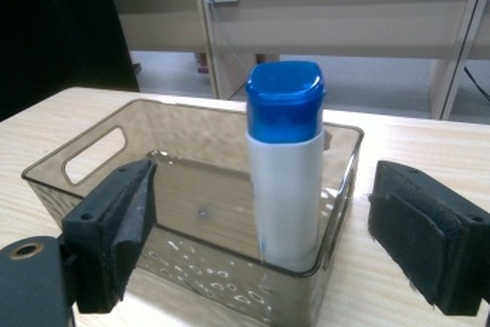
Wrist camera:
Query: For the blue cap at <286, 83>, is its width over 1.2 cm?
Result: yes
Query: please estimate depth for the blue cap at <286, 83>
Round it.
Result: 0.12 m or so.
